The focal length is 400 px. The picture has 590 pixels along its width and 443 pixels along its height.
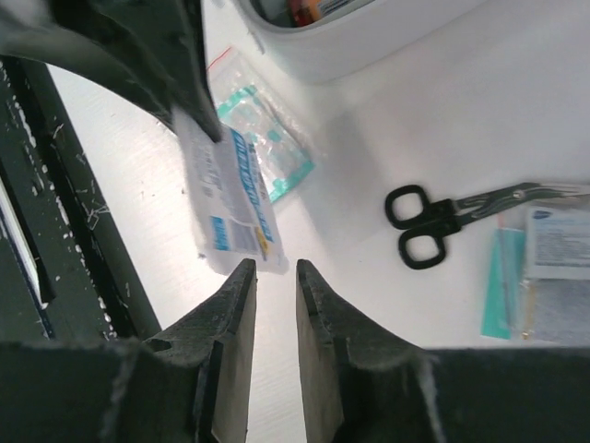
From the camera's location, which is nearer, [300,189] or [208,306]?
[208,306]

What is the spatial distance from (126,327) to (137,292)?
0.107 ft

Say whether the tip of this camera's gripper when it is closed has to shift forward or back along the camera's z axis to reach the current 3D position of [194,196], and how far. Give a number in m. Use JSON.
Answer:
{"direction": "forward", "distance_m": 0.025}

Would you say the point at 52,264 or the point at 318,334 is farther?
the point at 52,264

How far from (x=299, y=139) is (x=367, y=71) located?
7.3 centimetres

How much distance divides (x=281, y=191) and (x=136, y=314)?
16.6 cm

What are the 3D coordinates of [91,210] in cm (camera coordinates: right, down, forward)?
(-18.3, -1.0, 34.9)

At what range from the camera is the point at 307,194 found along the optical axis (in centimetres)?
31.0

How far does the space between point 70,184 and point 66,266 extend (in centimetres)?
7.5

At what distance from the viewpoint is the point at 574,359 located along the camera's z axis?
0.114 feet

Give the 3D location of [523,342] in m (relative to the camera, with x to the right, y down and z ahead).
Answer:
(0.156, 0.083, 0.276)

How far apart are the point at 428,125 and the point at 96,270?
0.30 metres

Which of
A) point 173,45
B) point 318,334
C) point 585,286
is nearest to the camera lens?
point 318,334

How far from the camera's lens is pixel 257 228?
209 mm

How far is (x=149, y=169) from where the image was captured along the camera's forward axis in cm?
33.4

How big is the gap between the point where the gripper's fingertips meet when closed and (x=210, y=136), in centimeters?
8.8

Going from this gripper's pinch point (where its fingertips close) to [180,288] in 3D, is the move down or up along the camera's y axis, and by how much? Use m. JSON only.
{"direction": "down", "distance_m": 0.039}

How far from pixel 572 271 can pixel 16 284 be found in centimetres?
44.0

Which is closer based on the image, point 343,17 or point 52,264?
point 343,17

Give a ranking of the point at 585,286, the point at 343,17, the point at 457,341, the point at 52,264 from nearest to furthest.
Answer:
the point at 343,17 < the point at 585,286 < the point at 457,341 < the point at 52,264

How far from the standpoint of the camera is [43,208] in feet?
1.14

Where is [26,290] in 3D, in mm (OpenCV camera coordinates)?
(-243, 62, 346)

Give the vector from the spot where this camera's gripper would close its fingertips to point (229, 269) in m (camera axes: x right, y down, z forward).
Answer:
(-0.022, 0.004, 0.026)

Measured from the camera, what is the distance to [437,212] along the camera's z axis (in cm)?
29.1

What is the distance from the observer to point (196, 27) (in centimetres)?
19.1

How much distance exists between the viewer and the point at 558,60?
28.4 cm

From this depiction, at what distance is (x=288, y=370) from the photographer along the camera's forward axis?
0.31 metres
